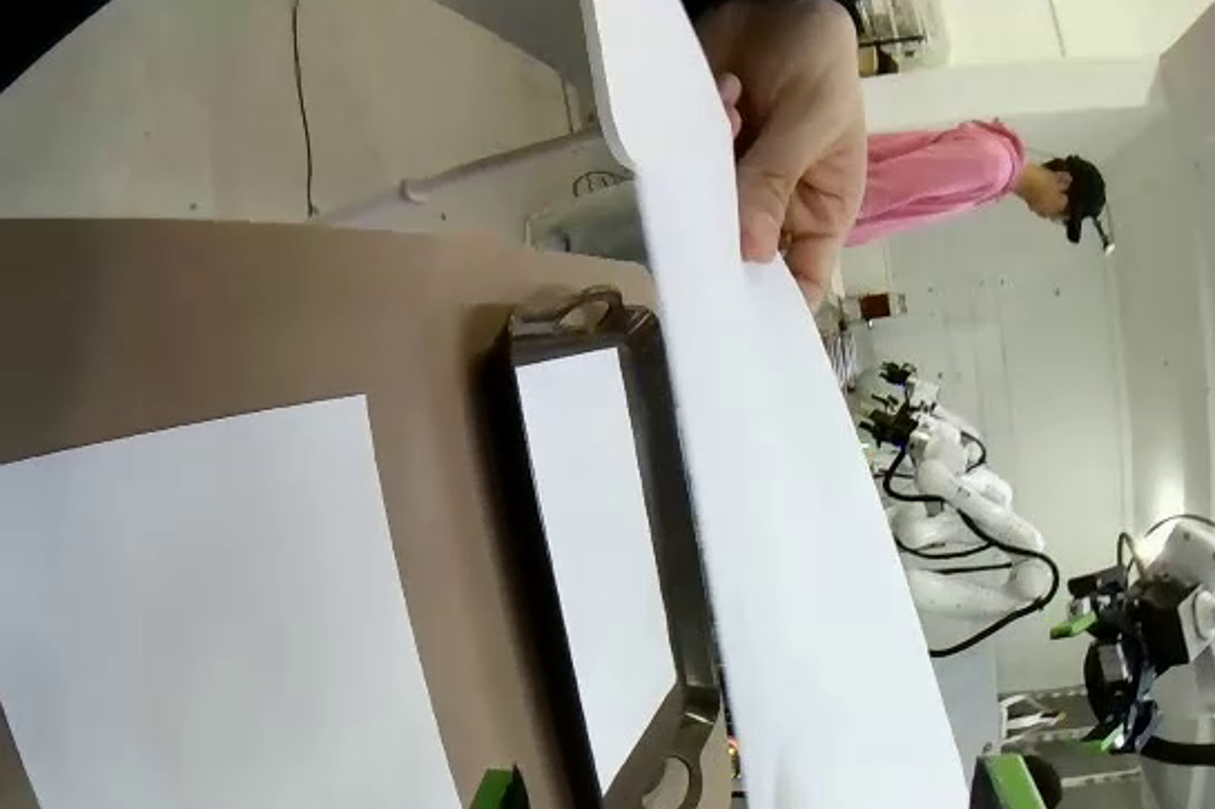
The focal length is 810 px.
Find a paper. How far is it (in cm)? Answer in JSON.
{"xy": [571, 397], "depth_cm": 56.0}
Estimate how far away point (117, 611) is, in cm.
20.9
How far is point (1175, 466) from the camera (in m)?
3.915
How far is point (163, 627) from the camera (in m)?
0.229
